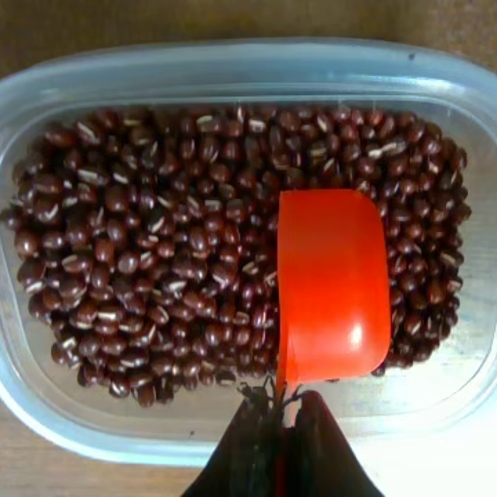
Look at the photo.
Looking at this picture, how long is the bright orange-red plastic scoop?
About 5.1 cm

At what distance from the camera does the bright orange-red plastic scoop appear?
About 11.9 cm

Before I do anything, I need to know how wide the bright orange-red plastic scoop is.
About 2.9 cm

